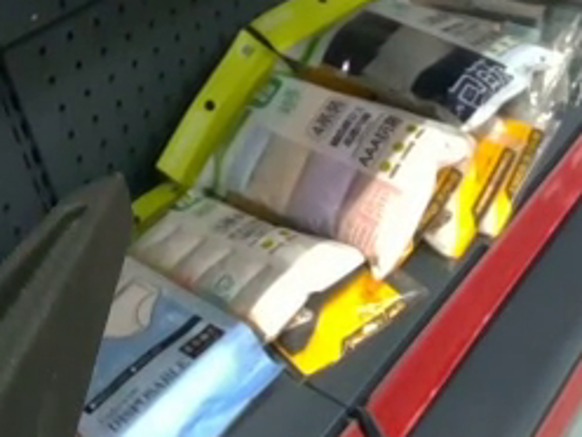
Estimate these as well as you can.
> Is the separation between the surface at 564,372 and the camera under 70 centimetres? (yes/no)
no
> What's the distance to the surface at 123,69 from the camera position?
approximately 66.2 centimetres
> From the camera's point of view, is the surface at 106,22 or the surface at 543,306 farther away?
the surface at 543,306
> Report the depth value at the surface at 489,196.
approximately 60.8 centimetres
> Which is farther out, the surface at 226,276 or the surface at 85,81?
the surface at 85,81
